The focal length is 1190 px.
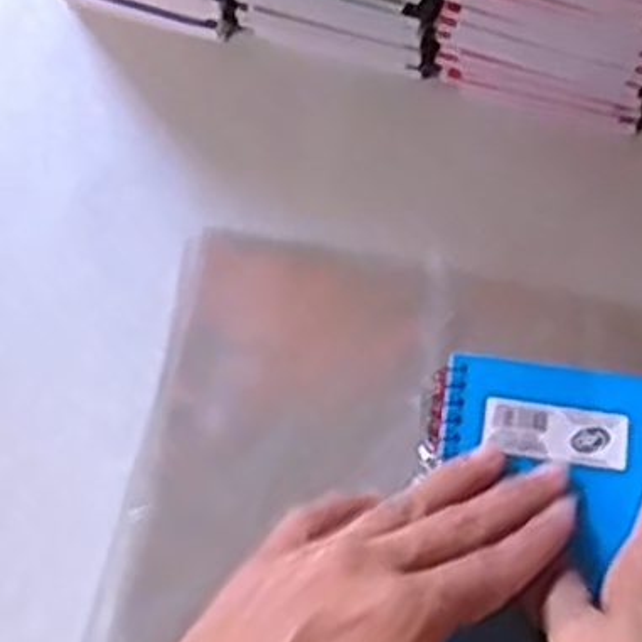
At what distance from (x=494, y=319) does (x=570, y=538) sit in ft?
0.382

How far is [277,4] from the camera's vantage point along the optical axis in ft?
1.683

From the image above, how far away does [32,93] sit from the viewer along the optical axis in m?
0.531

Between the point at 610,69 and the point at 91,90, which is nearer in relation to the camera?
the point at 610,69

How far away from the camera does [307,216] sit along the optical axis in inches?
20.51

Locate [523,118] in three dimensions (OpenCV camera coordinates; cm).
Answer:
(9.1, -9.1, 52.4)

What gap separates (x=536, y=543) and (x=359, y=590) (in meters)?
0.069

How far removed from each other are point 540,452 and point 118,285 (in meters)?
0.193

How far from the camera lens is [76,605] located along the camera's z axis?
18.71 inches

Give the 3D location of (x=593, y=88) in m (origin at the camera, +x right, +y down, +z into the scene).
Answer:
(0.115, -0.098, 0.489)

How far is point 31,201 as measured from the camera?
1.702ft

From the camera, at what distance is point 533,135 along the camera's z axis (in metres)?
0.520

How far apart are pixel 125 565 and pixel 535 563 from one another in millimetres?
164

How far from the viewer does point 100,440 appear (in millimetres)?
495

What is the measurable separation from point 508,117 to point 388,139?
0.179 ft

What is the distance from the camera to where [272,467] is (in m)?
0.481

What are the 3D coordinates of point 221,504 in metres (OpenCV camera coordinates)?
(-0.038, 0.069, 0.478)

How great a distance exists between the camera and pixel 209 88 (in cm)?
53.7

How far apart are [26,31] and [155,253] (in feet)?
0.412
